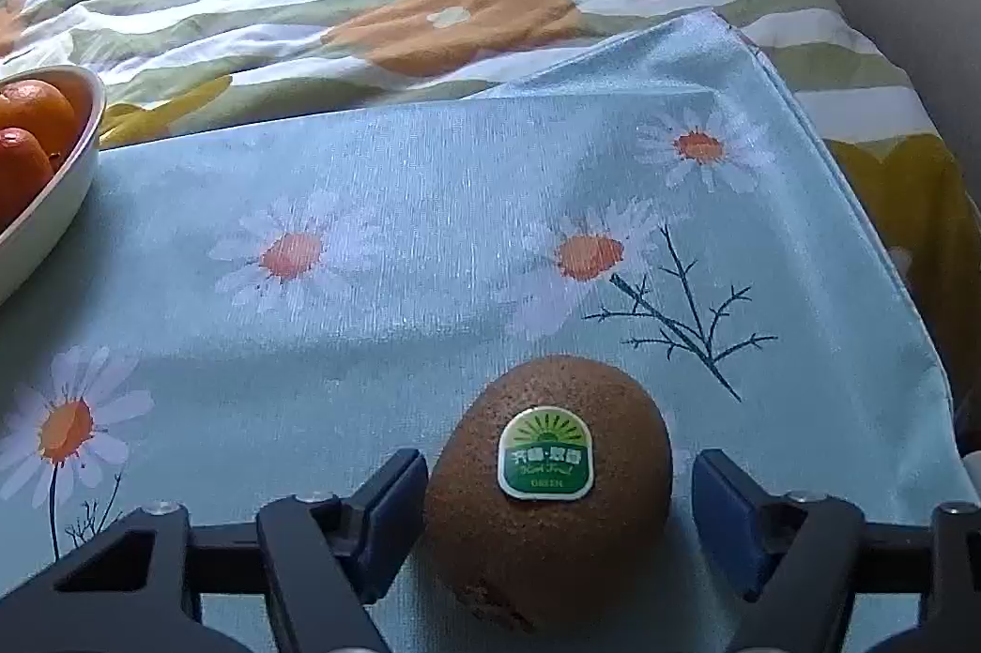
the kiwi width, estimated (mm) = 43
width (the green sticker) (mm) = 16
